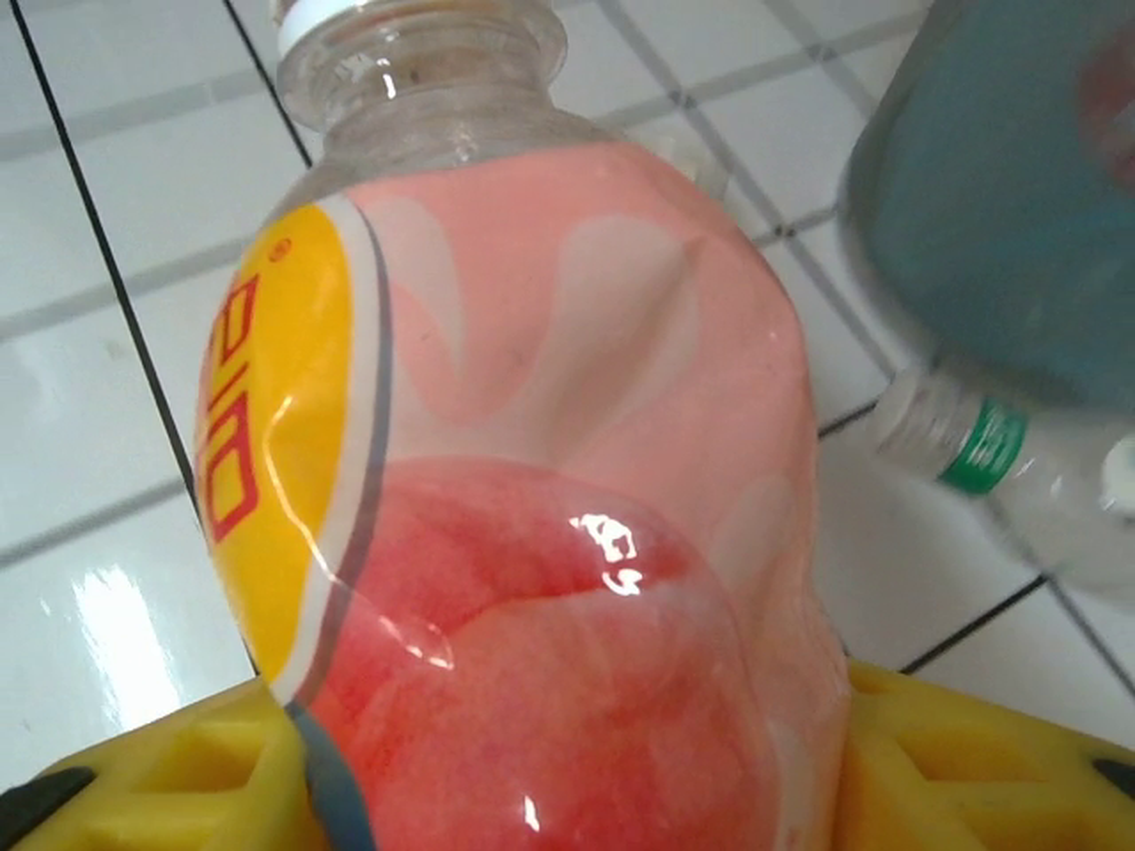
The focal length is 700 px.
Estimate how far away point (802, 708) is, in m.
0.062
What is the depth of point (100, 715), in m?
0.244
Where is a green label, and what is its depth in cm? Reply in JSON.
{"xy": [990, 451], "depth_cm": 26.9}
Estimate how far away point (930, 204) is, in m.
0.288
